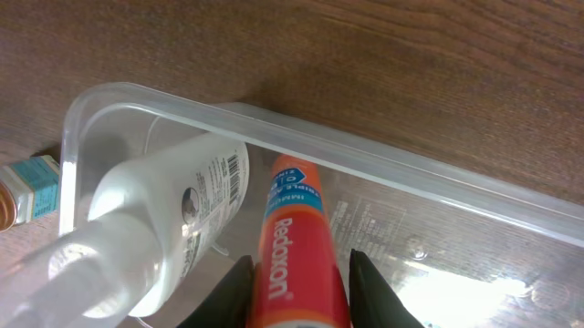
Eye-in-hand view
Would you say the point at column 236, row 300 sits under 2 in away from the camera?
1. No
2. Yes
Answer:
1.
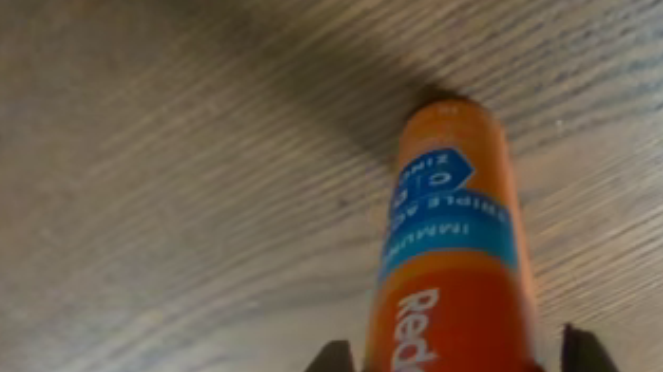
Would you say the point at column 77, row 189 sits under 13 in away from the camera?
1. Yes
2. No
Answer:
1.
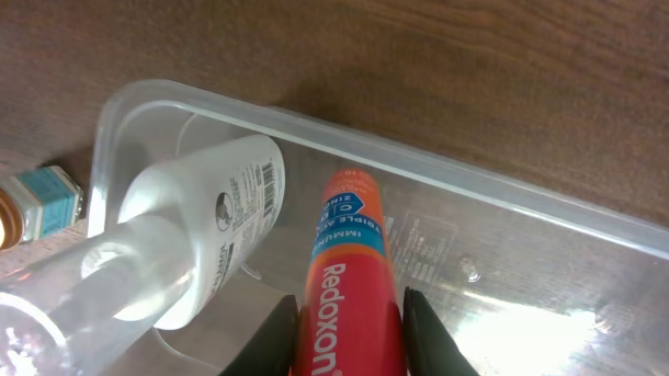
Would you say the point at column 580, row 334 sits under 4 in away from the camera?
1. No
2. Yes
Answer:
1.
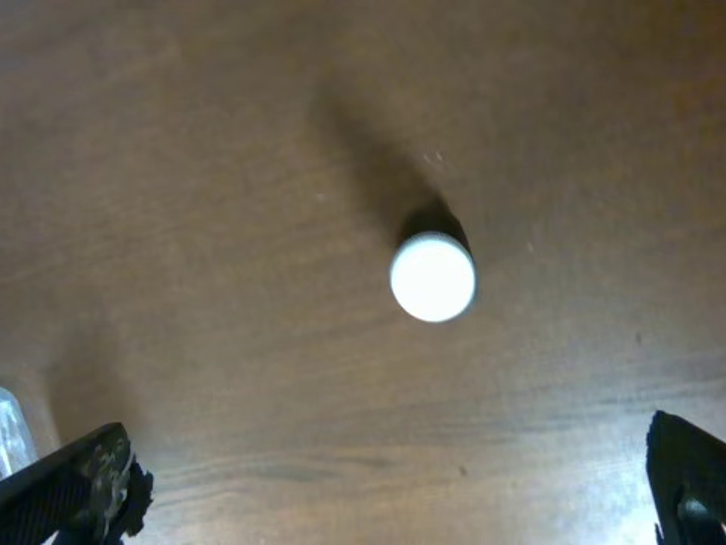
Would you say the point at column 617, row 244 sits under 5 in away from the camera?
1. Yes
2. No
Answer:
2.
